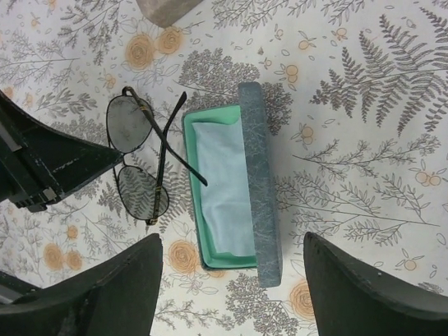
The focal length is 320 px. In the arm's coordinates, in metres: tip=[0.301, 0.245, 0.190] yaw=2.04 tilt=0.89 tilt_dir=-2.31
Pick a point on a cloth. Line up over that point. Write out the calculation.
Cloth: at (225, 199)
Where the gripper would land: (308, 211)
Error right in the image ≈ -0.087 m
Error up in the image ≈ 0.010 m
Image right, in the arm's axes = (cos(yaw), sin(yaw)) = (cos(2.04), sin(2.04)) = (-0.452, 0.892)
Image up, in the arm's axes = (-sin(yaw), cos(yaw)) = (-0.892, -0.452)
Move = error right × image right + error up × image up = -0.087 × (-0.452, 0.892) + 0.010 × (-0.892, -0.452) = (0.030, -0.082) m
Target = tip + move = (0.301, 0.245) + (0.030, -0.082) = (0.331, 0.163) m
Distance to move = √(0.030² + (-0.082)²) = 0.087 m
Already lined up (within 0.02 m)? 0.087 ≥ 0.02, so no
